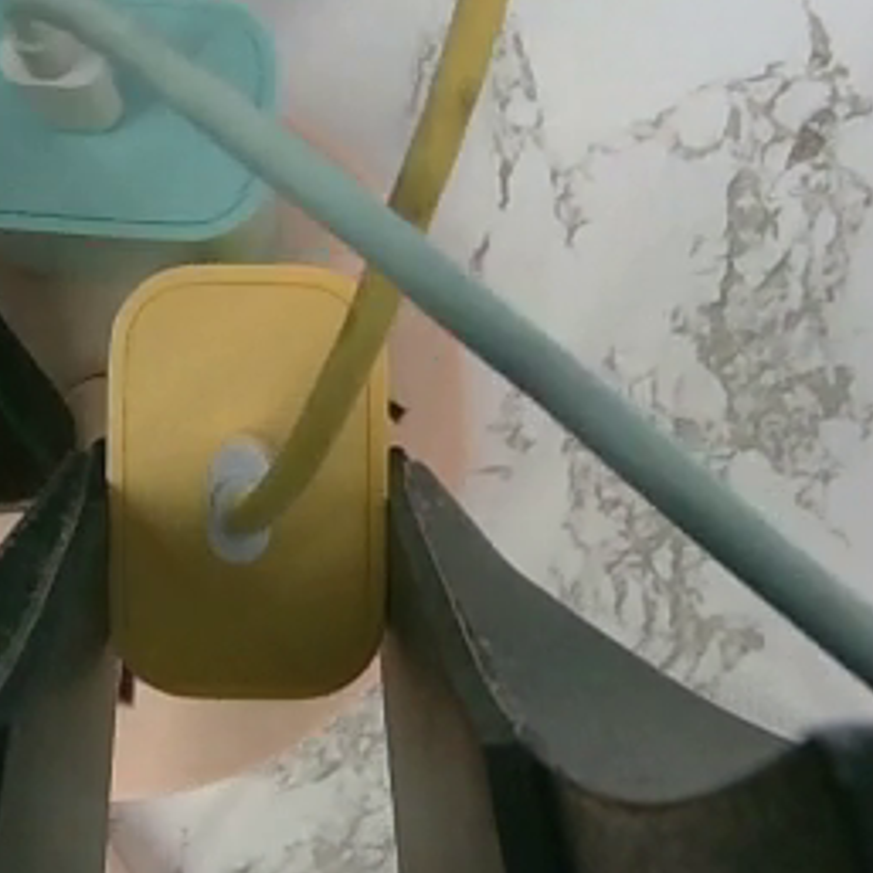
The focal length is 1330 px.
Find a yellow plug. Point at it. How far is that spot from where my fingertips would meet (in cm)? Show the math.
Where the fingertips would meet: at (251, 491), depth ≈ 14.9 cm
Yellow plug: at (219, 616), depth ≈ 13.5 cm
Forward = object depth - fingertip depth = 13.5 - 14.9 = -1.4 cm
Right of the fingertips ≈ -0.3 cm
Down from the fingertips ≈ 1.1 cm
Total distance = √(forward² + right² + down²) = √((-1.4)² + (-0.3)² + 1.1²) = 1.8 cm
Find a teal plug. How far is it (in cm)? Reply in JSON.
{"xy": [134, 198], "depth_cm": 14.3}
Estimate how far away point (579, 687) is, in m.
0.083
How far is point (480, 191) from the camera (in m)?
0.213
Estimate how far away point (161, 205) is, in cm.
14.3
